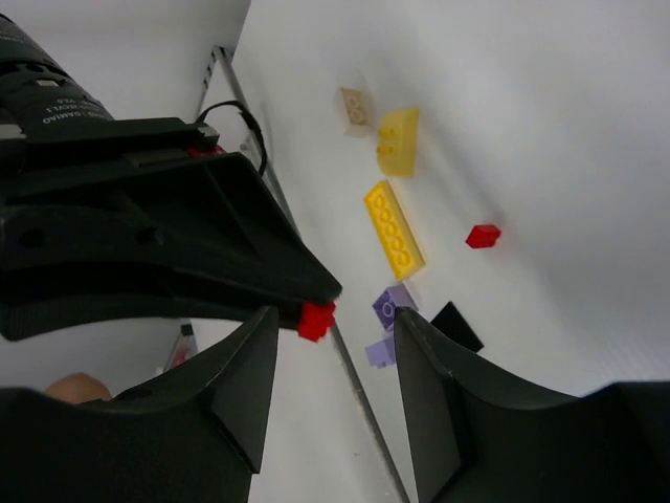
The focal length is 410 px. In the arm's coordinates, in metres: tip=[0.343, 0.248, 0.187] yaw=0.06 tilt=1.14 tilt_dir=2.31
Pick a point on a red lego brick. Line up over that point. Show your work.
Red lego brick: at (483, 236)
Spot straight below the gripper: (585, 275)
Error right in the image ≈ -0.065 m
Error up in the image ≈ 0.026 m
Image right, in the arm's axes = (cos(yaw), sin(yaw)) = (cos(0.06), sin(0.06)) = (0.998, 0.060)
Image up, in the arm's axes = (-sin(yaw), cos(yaw)) = (-0.060, 0.998)
Move = error right · image right + error up · image up = -0.065 · (0.998, 0.060) + 0.026 · (-0.060, 0.998) = (-0.066, 0.022) m
Goal = tip + move = (0.343, 0.248) + (-0.066, 0.022) = (0.277, 0.270) m
Length of the move = √((-0.066)² + 0.022²) = 0.070 m
Lined up already (within 0.02 m)? 0.070 ≥ 0.02, so no
